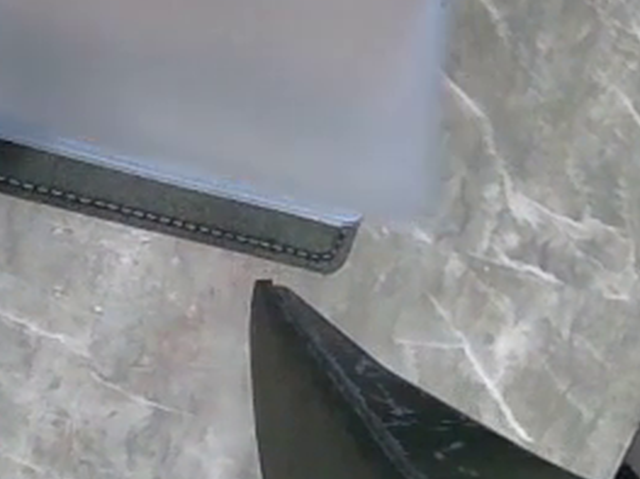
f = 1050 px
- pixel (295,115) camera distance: 21.2 centimetres
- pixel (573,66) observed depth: 24.8 centimetres
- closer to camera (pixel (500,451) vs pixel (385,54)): pixel (500,451)
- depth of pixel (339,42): 21.0 centimetres
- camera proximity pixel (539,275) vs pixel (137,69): pixel (137,69)
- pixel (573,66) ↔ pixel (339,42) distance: 6.4 centimetres
